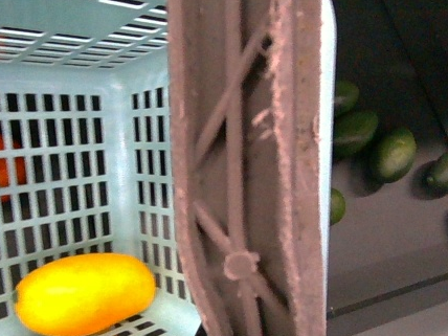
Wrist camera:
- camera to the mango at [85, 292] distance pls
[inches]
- It's 11.6 in away.
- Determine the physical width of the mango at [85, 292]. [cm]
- Just about 5.8 cm.
